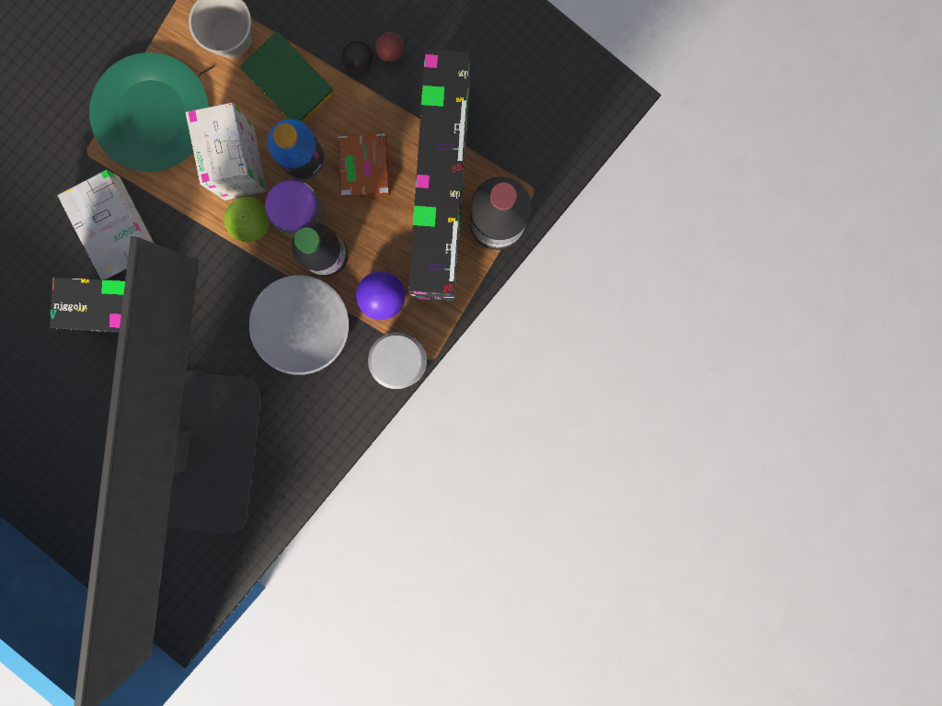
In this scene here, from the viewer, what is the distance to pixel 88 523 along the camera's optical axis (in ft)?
5.968

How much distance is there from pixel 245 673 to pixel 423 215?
1.245 meters

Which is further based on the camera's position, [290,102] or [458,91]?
[290,102]

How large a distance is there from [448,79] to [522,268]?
926mm

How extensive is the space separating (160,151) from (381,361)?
1.436 ft

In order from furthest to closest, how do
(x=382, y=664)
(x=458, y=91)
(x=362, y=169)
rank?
(x=382, y=664), (x=362, y=169), (x=458, y=91)

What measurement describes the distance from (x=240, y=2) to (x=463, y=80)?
34.7 cm

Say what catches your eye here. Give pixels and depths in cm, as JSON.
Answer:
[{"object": "cup", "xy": [222, 27], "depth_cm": 181.9}]

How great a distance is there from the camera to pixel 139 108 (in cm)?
181.7

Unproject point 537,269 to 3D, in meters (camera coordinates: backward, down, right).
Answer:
(-2.515, -0.159, 0.128)

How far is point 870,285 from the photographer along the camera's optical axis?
2518mm

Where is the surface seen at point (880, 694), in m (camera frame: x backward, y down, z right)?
(-2.513, 0.654, 0.784)

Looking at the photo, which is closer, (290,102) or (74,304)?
(74,304)

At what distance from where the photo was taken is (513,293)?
2.514 meters

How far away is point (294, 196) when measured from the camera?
5.628 feet

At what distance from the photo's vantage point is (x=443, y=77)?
5.295 ft

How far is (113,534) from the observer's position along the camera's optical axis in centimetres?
141.4

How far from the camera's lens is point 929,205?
2519mm
